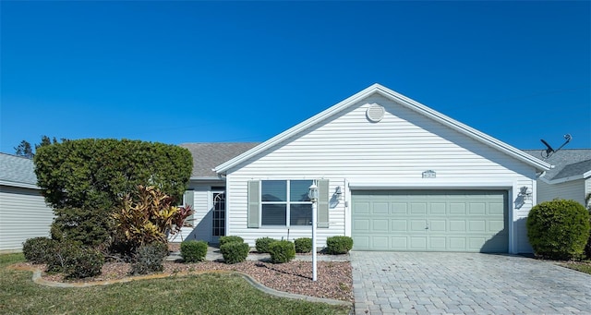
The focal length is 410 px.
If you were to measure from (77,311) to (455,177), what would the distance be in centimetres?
1108

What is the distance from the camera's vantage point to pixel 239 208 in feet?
45.2

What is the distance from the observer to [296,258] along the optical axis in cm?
1178

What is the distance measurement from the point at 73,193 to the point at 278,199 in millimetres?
6028

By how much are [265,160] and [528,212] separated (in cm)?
853

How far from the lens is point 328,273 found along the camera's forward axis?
30.0 ft

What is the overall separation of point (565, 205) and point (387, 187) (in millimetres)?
5017

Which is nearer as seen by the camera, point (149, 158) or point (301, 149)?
point (149, 158)

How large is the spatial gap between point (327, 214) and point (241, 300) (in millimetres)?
6909

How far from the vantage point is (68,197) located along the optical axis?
441 inches

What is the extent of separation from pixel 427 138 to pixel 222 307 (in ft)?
30.5

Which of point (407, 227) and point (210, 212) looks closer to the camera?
point (407, 227)

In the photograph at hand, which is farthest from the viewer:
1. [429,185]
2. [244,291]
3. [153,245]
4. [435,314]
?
[429,185]

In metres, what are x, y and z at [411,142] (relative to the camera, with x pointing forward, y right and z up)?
(13.35, 3.79, 0.48)

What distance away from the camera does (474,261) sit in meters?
11.2

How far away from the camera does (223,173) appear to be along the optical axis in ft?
46.1

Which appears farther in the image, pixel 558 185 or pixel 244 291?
pixel 558 185

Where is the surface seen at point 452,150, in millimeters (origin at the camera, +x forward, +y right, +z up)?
(13219, 5066, 239)

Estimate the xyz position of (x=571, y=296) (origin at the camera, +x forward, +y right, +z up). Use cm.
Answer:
(729, 492, -249)

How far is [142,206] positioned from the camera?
10414 mm

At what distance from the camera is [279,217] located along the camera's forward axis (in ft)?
44.6

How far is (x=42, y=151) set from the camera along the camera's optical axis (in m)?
11.2

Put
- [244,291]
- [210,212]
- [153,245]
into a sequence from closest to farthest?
[244,291] < [153,245] < [210,212]
